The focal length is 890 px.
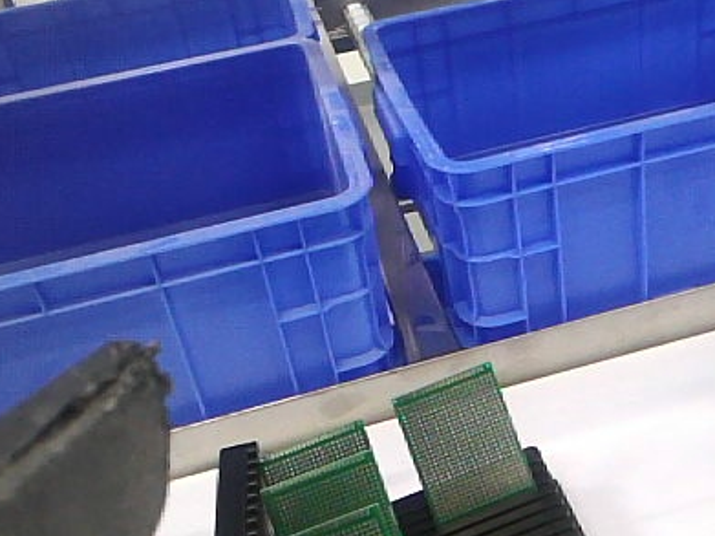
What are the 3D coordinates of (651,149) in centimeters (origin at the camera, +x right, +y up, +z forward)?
(19.8, 8.0, 58.7)

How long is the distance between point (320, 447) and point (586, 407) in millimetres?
211

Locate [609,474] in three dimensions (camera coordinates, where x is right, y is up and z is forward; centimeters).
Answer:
(15.5, -12.7, 55.3)

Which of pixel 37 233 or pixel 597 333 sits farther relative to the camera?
pixel 37 233

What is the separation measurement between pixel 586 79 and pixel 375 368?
403 mm

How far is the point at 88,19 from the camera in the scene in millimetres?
1071

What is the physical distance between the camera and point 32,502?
80 mm

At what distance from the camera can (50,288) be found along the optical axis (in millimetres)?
569

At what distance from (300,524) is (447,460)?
0.087 m

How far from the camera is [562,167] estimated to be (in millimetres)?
582

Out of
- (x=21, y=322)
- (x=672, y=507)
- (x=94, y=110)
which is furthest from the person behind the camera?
(x=94, y=110)

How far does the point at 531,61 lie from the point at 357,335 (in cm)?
37.3

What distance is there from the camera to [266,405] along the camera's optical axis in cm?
64.3

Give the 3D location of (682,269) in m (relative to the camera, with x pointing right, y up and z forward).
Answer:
(0.242, -0.002, 0.652)

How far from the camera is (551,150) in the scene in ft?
1.877

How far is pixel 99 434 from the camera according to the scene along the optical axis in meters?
0.091

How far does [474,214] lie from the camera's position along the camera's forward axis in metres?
0.594

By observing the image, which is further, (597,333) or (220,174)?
(220,174)

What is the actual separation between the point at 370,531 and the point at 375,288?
228mm

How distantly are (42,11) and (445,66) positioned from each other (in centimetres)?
50.7

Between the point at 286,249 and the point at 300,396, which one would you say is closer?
the point at 286,249

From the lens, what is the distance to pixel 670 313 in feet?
2.146

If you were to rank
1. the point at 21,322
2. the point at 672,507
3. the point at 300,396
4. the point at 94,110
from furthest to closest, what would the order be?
the point at 94,110, the point at 300,396, the point at 21,322, the point at 672,507
